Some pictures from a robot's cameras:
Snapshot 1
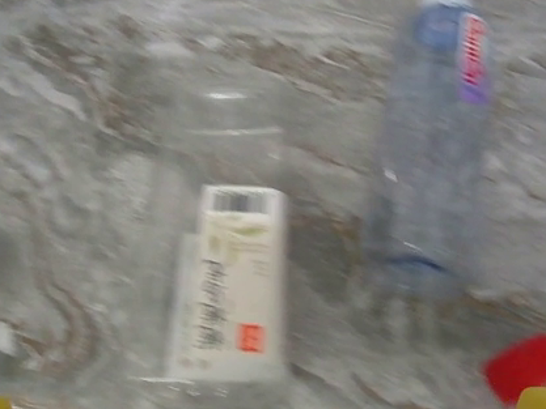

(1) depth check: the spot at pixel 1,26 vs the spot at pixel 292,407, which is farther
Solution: The spot at pixel 1,26
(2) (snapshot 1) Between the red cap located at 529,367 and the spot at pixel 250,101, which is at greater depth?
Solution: The spot at pixel 250,101
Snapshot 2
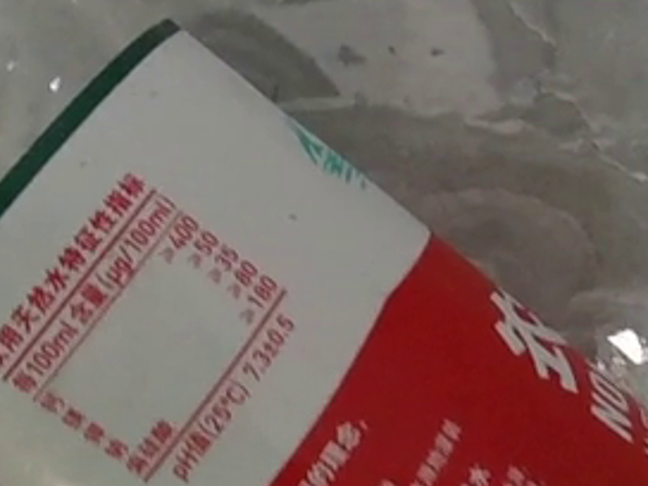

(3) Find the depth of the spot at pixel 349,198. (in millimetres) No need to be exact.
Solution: 103mm
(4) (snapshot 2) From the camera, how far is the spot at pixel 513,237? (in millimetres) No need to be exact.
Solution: 145mm
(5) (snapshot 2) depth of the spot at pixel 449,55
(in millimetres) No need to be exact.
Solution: 137mm
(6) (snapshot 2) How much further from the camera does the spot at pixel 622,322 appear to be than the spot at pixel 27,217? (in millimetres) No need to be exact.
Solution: 62mm
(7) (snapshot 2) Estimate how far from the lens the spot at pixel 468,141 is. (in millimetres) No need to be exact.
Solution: 141mm
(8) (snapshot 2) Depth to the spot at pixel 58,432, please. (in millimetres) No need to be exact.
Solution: 87mm
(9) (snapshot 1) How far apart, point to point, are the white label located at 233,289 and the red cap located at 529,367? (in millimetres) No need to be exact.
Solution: 122mm
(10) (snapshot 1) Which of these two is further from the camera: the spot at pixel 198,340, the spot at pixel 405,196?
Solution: The spot at pixel 405,196
